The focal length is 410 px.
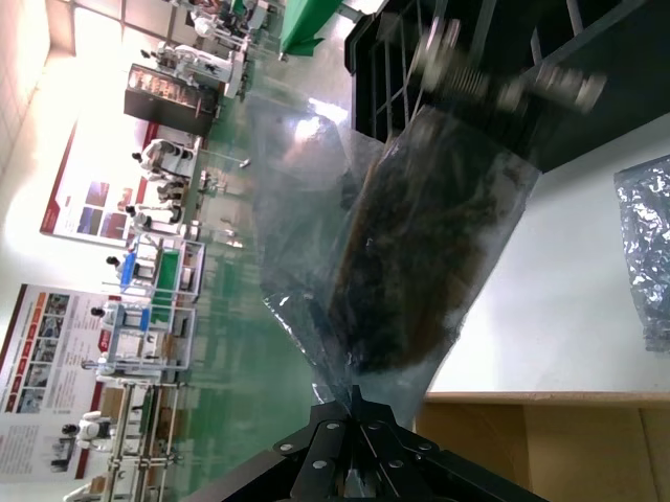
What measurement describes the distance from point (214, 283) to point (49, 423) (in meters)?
3.315

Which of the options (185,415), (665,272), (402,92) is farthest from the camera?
(185,415)

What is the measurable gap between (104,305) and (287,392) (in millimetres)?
4987

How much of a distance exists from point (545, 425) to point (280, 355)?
9.789 ft

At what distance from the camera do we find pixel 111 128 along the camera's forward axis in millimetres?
7272

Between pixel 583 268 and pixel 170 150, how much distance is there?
4.696 meters

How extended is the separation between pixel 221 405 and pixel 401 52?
448.4 cm

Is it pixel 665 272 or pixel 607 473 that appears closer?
pixel 665 272

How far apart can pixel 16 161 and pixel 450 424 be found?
826.7 cm

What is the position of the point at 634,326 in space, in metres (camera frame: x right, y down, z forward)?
(0.280, 0.072, 0.376)

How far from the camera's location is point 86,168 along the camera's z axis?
7015mm

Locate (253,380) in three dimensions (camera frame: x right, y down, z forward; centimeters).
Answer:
(-70.5, 118.1, 369.1)

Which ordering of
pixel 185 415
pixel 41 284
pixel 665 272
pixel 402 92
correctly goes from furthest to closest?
1. pixel 41 284
2. pixel 185 415
3. pixel 402 92
4. pixel 665 272

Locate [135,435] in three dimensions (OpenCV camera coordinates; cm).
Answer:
(-280.2, 266.1, 579.9)

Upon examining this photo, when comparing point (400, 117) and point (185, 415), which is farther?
point (185, 415)

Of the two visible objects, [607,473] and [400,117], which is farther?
[400,117]

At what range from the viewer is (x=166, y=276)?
241.20 inches

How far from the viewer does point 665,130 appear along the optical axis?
38.5 cm

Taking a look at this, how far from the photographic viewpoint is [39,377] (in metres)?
6.130

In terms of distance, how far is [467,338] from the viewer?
551mm

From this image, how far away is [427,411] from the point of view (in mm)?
393

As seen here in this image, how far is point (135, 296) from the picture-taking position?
20.371 feet

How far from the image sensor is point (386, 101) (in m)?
0.638
